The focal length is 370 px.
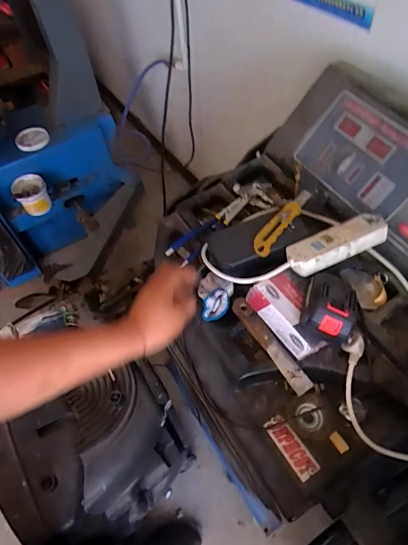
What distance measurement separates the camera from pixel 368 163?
0.699 m

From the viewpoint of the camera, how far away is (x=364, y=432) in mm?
605

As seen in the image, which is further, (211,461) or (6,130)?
(6,130)

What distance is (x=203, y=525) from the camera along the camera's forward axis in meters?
1.165

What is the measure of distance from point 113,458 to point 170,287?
16.33 inches

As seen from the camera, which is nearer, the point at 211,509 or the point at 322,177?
the point at 322,177

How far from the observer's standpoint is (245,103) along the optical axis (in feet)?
4.994

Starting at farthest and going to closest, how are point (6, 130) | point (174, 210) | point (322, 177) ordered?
point (6, 130), point (174, 210), point (322, 177)

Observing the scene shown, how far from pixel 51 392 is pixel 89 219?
1.133 metres

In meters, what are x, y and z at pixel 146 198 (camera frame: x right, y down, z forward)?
(-0.294, -0.380, 1.915)

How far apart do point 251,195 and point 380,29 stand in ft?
1.362

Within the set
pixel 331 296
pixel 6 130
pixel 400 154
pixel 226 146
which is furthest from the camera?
pixel 226 146

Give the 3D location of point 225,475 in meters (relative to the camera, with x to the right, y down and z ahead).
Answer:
(0.070, 0.672, 1.233)

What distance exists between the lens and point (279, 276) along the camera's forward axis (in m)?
0.631

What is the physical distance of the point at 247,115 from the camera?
5.121 ft

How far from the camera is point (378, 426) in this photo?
60.9 centimetres

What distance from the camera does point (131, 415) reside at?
750 mm

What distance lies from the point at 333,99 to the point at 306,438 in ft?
2.082

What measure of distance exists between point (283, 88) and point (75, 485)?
1439 millimetres

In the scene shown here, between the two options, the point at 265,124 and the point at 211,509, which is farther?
the point at 265,124

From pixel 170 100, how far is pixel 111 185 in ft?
1.394

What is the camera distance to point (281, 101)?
1470mm

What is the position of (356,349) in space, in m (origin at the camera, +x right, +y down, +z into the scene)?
(0.244, 0.124, 0.596)
